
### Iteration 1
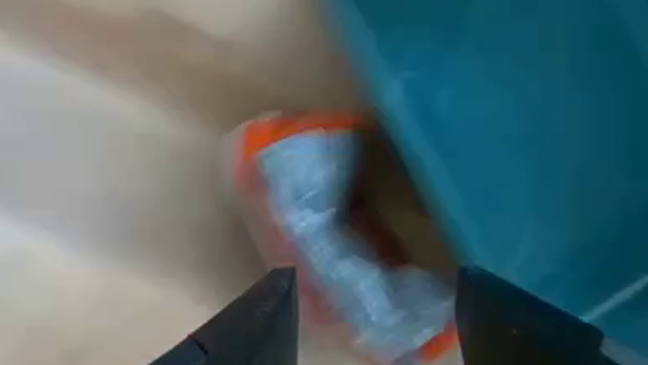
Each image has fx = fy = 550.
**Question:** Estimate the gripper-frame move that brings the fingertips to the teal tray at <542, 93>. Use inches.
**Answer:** 2.0 right, 1.0 up, 2.7 forward


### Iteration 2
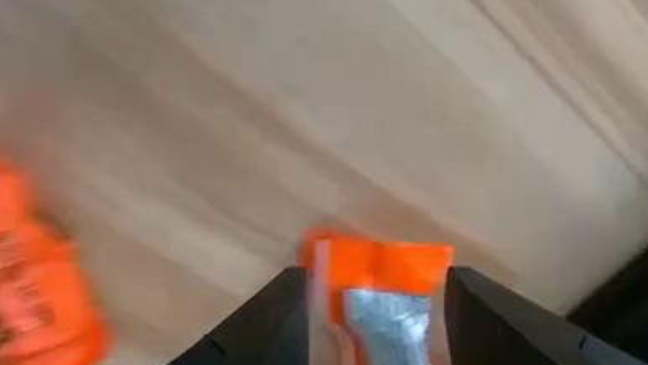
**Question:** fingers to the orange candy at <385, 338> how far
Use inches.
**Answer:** 1.6


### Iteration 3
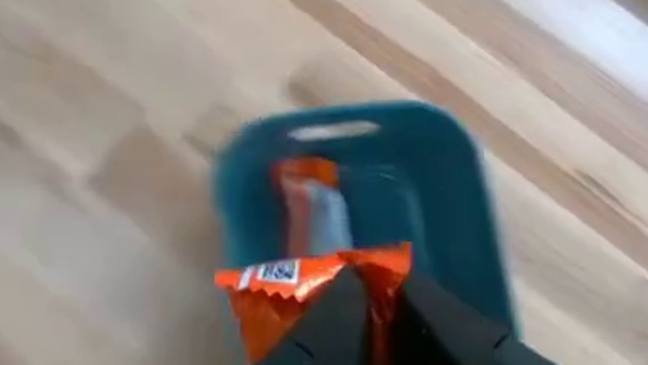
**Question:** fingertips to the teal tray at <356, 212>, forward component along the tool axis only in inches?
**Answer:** 5.4


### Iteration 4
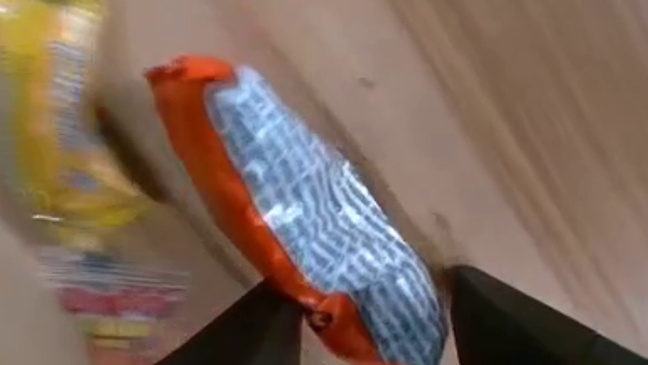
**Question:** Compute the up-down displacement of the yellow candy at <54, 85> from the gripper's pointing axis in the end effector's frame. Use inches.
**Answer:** 1.5 up

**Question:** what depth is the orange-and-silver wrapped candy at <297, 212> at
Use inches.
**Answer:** 3.6

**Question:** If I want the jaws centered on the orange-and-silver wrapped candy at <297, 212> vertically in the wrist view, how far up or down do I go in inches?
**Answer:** 0.8 up

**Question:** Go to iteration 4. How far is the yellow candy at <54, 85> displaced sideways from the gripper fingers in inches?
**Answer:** 2.5 left

